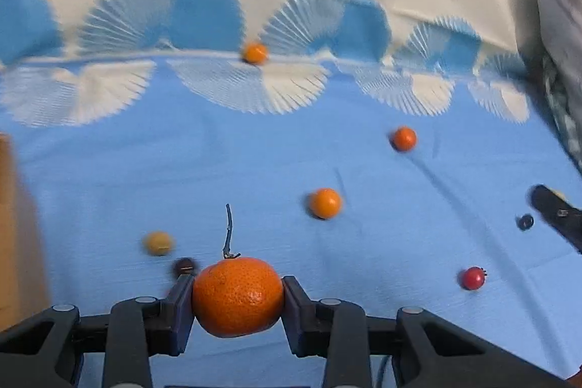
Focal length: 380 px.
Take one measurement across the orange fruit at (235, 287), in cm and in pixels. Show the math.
Physical size ≈ 2.8 cm
Edges: (231, 258), (243, 335)
Size in the image = √((243 - 231)² + (335 - 258)²) = 78 px
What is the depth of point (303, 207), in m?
0.453
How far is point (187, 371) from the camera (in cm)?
32.2
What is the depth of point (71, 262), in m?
0.368
